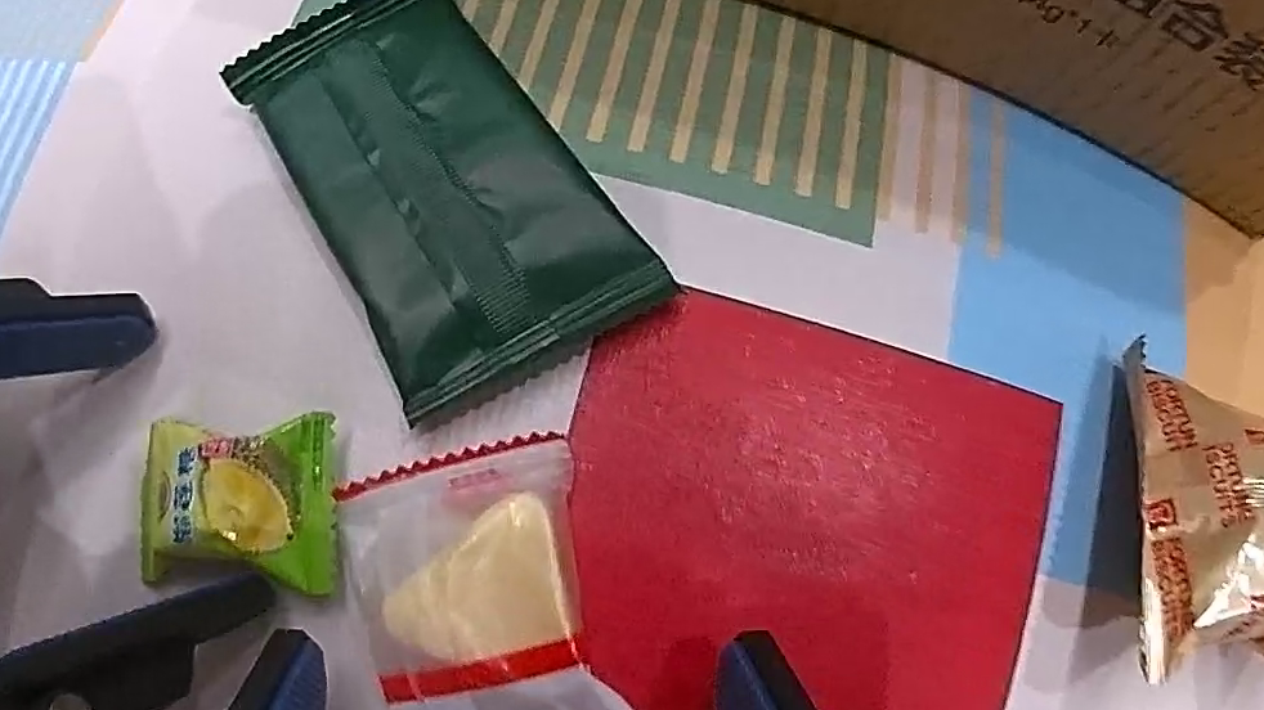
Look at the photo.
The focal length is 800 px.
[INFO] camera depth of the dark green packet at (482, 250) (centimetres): 14
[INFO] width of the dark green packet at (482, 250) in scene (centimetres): 5
